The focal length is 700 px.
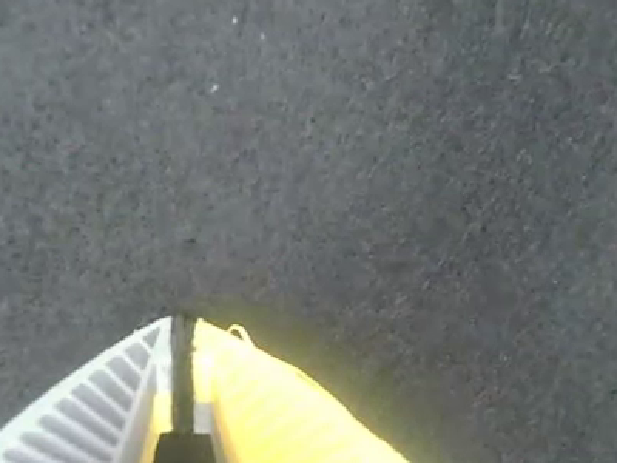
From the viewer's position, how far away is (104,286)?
130 millimetres

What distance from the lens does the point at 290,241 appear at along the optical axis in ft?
0.482

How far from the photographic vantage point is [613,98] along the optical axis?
0.170 metres

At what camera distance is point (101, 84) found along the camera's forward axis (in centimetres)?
12.7

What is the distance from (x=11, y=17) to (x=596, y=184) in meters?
0.131

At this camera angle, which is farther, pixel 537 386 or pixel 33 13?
pixel 537 386

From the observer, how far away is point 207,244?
0.140 m

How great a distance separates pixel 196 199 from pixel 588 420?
108 millimetres

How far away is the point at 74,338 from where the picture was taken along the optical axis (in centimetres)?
12.8

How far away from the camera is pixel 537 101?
164 millimetres

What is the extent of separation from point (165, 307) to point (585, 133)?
0.340ft

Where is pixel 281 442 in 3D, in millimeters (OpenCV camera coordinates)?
(-4, 29, 95)

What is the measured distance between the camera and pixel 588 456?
0.173 meters

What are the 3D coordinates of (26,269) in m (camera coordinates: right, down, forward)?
(-0.051, 0.007, 0.123)

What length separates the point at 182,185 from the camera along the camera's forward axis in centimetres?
13.6

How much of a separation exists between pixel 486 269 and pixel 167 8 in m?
0.089

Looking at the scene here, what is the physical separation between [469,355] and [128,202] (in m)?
0.084

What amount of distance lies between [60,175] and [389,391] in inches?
3.28

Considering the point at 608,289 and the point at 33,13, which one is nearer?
the point at 33,13

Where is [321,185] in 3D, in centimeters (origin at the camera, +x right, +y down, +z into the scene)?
(0.3, -1.0, 14.8)
